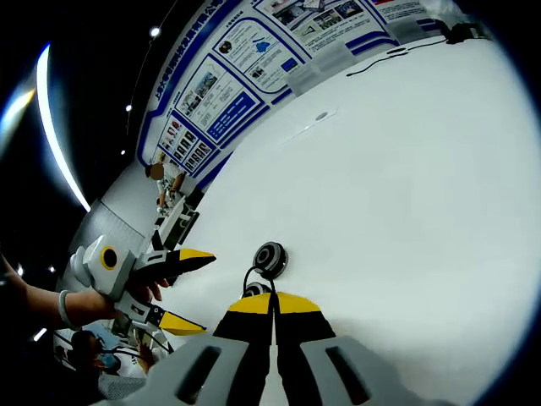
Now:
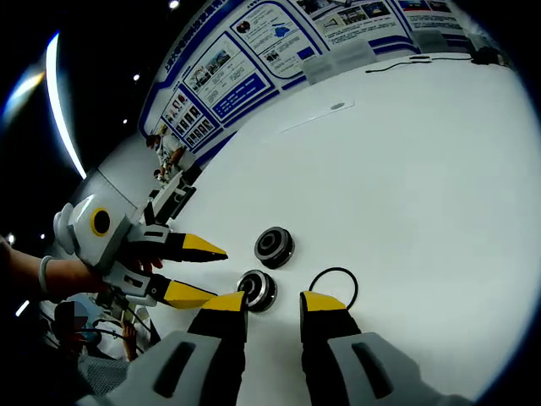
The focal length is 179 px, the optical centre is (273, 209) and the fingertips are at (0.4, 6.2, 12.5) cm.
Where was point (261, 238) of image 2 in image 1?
[258, 254]
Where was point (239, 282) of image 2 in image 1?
[242, 294]
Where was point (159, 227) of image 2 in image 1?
[160, 251]
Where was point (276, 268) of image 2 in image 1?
[273, 279]
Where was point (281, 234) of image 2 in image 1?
[274, 248]
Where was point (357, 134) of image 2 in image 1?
[341, 141]
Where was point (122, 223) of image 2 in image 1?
[128, 258]
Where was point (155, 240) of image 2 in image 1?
[157, 261]
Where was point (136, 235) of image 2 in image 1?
[140, 264]
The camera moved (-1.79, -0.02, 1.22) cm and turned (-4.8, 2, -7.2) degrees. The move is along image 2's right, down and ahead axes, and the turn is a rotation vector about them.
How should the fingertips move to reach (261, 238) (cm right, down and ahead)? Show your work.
In image 1: (258, 254)
Lens distortion: small
Without the rotation = (258, 254) rotated by (4.8, -2, 7.2) degrees = (247, 236)
Disparity in x = 247 - 261 = -14 px
Pixels from centre = 247 - 273 = -26 px
Depth = (focal length * move right - pixels from centre * move ahead) / disparity = (179 * (-1.79) - (-26) * 1.22) / (-14) = (-320.41 - (-31.72)) / (-14) = -288.69 / (-14) = 20.6 cm
Right of the camera = (x - centre x) * depth / focal length = (261 - 273) * 20.6 / 179 = -1.4 cm
Down from the camera = (y - centre y) * depth / focal length = (238 - 209) * 20.6 / 179 = 3.3 cm
Offset = (right, down, depth) - fingertips = (-1.4, 3.3, 20.6) - (0.4, 6.2, 12.5) = (-1.8, -2.9, 8.1) cm
If I closed now, would that point be between the fingertips? no
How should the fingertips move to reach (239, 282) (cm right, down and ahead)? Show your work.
In image 1: (242, 294)
Lens distortion: too large to triangulate
Depth by eye: about 17.4 cm
Right of the camera: about -3.6 cm
Down from the camera: about 7.6 cm
Offset = (right, down, depth) - fingertips = (-3.6, 7.6, 17.4) - (0.4, 6.2, 12.5) = (-4.0, 1.4, 4.9) cm
If I closed now, would that point be between the fingertips? no
